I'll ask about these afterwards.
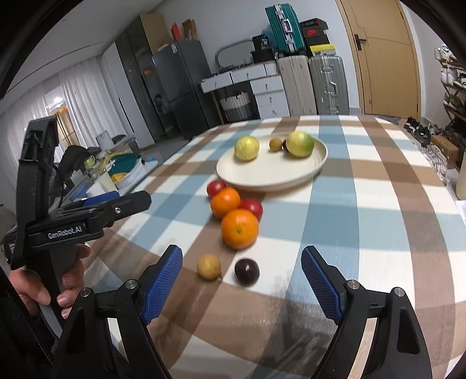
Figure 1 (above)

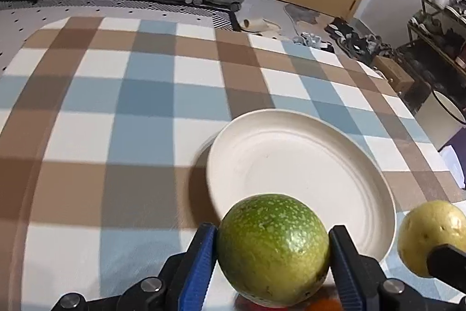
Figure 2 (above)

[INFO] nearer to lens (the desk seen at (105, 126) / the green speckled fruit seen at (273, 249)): The green speckled fruit.
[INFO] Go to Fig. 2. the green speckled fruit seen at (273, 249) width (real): 47 millimeters.
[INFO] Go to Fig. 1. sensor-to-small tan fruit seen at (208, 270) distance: 163 millimeters.
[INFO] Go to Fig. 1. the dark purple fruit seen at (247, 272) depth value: 152 millimeters.
